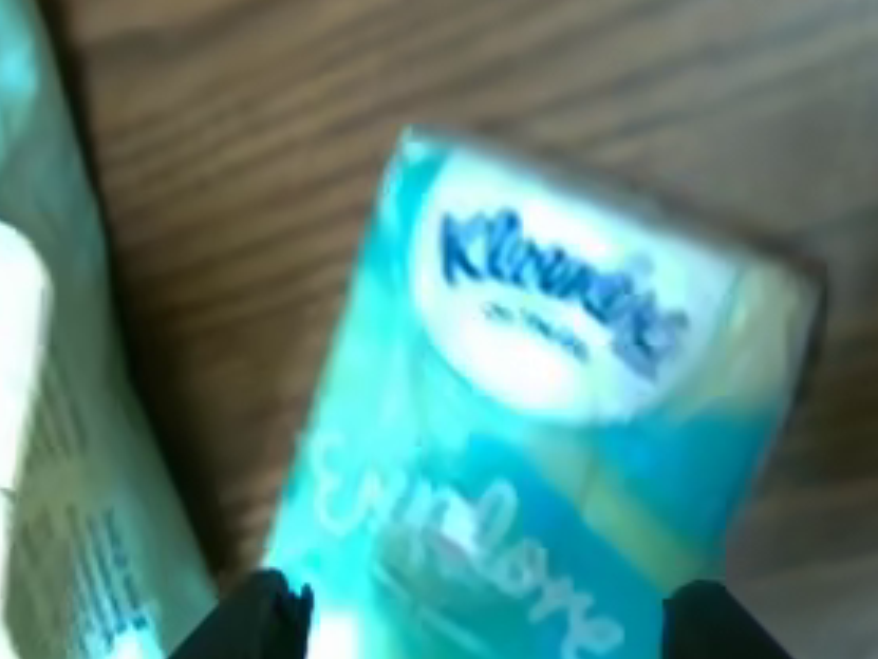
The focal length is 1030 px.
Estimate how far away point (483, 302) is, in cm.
11.7
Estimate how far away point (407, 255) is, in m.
0.121
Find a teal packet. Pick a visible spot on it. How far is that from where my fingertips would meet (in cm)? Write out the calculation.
Where the fingertips would meet: at (512, 629), depth ≈ 9.5 cm
Teal packet: at (568, 346), depth ≈ 11.3 cm
Forward = object depth - fingertip depth = 11.3 - 9.5 = 1.8 cm
Right of the fingertips ≈ 0.6 cm
Down from the fingertips ≈ -2.4 cm
Distance = sqrt(forward^2 + right^2 + down^2) = sqrt(1.8^2 + 0.6^2 + (-2.4)^2) = 3.1 cm
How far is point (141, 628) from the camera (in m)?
0.142
